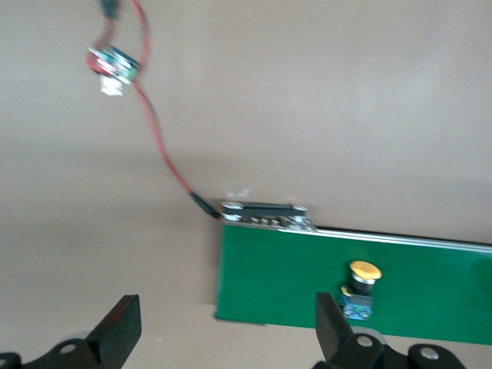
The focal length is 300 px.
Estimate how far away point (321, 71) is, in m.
0.439
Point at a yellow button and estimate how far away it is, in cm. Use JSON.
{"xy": [364, 270], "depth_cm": 41.7}
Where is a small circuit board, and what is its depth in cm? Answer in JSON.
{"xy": [113, 61], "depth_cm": 42.7}
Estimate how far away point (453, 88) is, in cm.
44.3
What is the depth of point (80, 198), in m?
0.481
